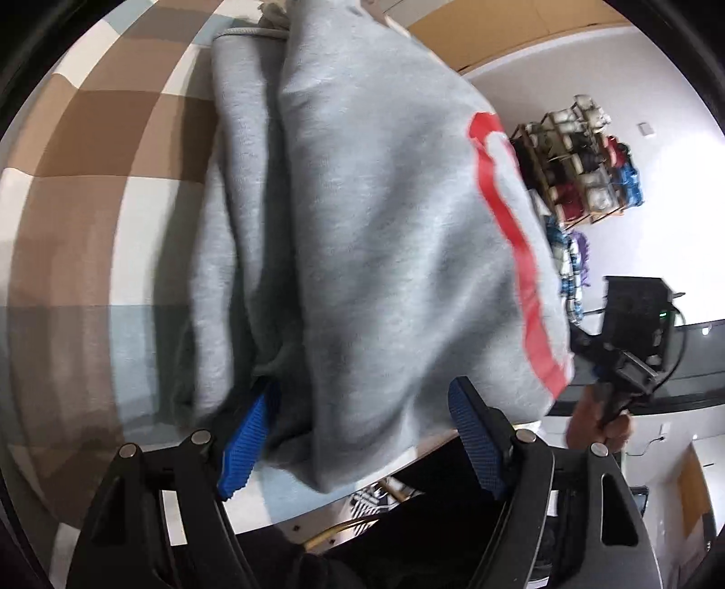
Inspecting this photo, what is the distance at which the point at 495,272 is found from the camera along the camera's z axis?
12.0 centimetres

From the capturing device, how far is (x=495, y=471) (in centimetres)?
6.8

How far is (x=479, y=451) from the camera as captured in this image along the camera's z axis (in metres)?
0.082

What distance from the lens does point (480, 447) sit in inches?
3.23

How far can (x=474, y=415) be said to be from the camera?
0.091m

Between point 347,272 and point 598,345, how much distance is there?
0.286 metres

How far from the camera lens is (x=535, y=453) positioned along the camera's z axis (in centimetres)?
6.3

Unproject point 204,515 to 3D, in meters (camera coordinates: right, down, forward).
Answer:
(-0.038, 0.049, 0.043)

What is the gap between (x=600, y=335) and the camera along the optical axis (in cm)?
21.5

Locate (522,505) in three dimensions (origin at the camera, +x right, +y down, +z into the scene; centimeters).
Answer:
(3.9, 4.9, 4.7)

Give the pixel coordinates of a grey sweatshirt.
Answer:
(354, 217)

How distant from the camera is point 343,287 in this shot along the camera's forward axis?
104 millimetres
